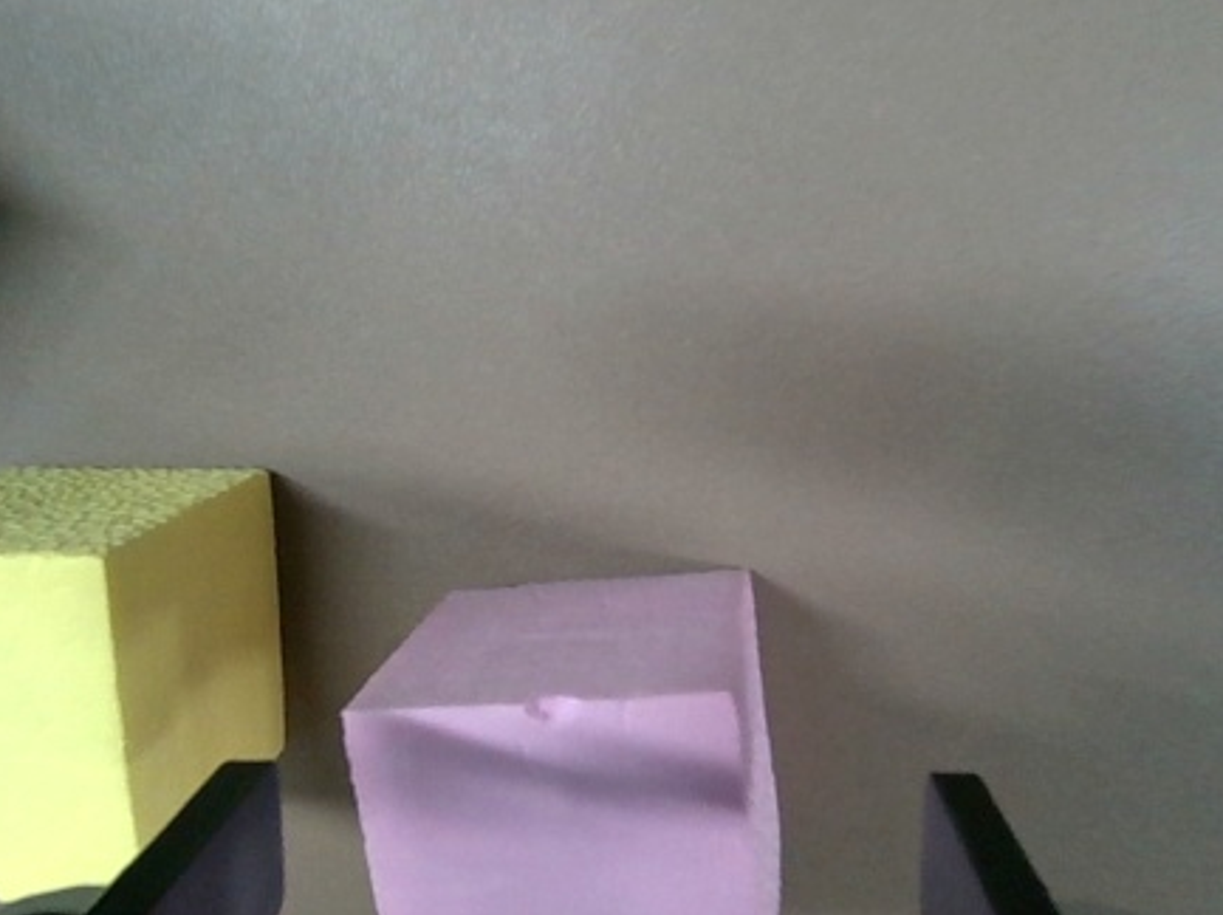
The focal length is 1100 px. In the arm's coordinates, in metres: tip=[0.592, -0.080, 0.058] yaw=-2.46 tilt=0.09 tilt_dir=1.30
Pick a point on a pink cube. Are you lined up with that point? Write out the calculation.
Pink cube: at (563, 840)
Spot straight below the gripper: (608, 811)
Error right in the picture ≈ -0.007 m
Error up in the picture ≈ -0.005 m
Picture right, in the arm's axes = (cos(yaw), sin(yaw)) = (cos(-2.46), sin(-2.46)) = (-0.777, -0.630)
Picture up, in the arm's axes = (-sin(yaw), cos(yaw)) = (0.630, -0.777)
Move = error right × picture right + error up × picture up = -0.007 × (-0.777, -0.630) + (-0.005) × (0.630, -0.777) = (0.002, 0.008) m
Goal = tip + move = (0.592, -0.080) + (0.002, 0.008) = (0.594, -0.072) m
Distance to move = √(0.002² + 0.008²) = 0.008 m
Lined up (within 0.02 m)? 0.008 < 0.02, so yes
